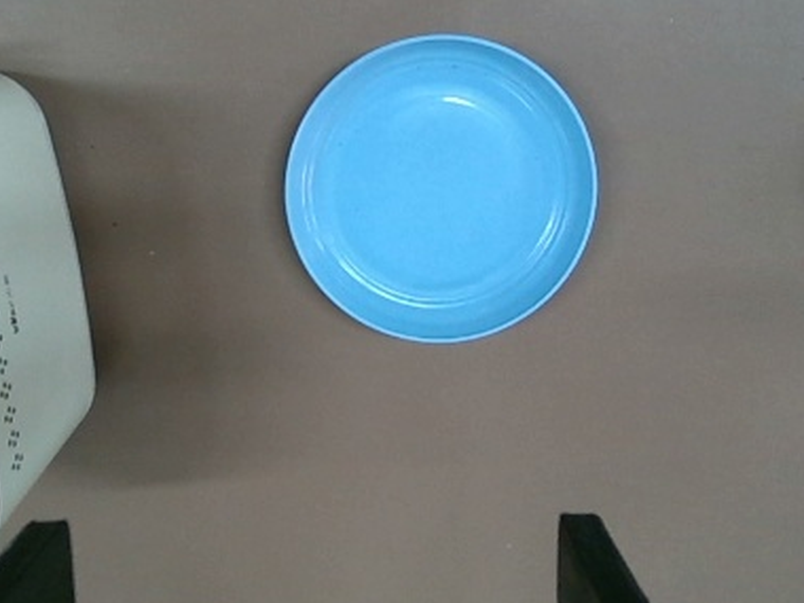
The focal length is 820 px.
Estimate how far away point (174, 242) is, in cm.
54.7
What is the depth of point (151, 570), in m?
0.60
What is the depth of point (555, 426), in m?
0.58
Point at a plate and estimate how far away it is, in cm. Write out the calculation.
Position in the image: (443, 161)
Edge pixels: (286, 188), (595, 188)
Size in pixels = 595 - 286 = 309 px
Real size: about 19.8 cm
Depth = focal length * real size / size in pixels = 820 * 19.8 / 309 = 52.5 cm
